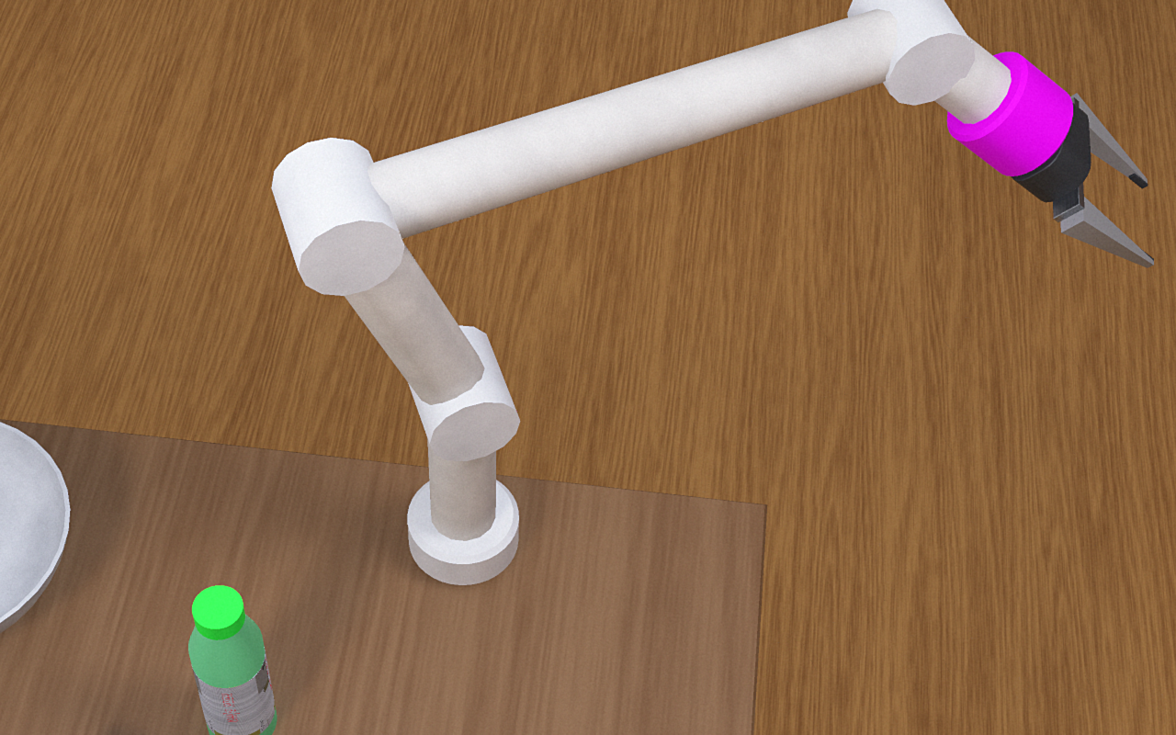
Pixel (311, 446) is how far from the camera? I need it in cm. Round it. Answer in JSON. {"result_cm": 236}
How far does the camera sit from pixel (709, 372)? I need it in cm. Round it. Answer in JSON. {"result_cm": 245}
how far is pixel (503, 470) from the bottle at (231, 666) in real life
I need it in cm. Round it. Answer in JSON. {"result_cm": 120}
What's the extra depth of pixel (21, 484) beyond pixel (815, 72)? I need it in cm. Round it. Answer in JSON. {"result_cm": 17}
